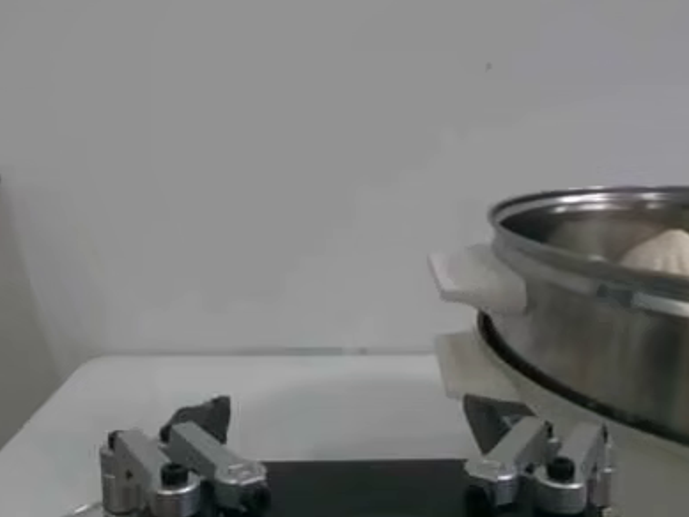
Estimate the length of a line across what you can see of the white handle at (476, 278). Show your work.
Actual size ≈ 4.8 cm
Endpoints: (434, 278), (521, 278)
Apparent size = 521 − 434 = 87 px
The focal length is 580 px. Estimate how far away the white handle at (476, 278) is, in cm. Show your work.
Depth = focal length × actual size ÷ apparent size = 580 × 4.8 ÷ 87 = 32.0 cm
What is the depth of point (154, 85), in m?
0.623
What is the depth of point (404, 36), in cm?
60.1
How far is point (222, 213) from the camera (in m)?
0.657
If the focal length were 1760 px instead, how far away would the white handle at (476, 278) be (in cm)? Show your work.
Depth = focal length × actual size ÷ apparent size = 1760 × 4.8 ÷ 87 = 97.1 cm
